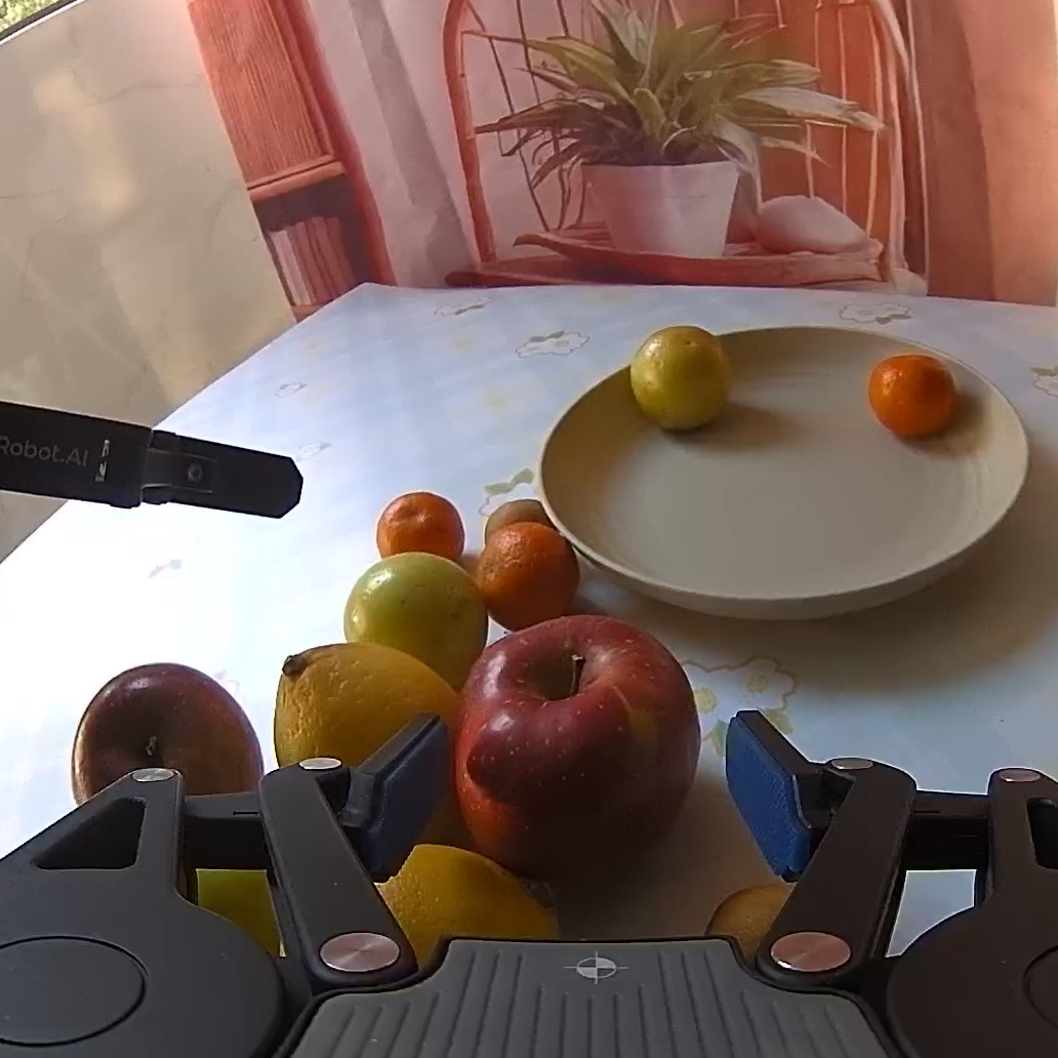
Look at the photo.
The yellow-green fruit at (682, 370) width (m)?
Something like 0.045 metres.
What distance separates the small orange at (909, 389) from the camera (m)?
It's roughly 0.297 metres from the lens.
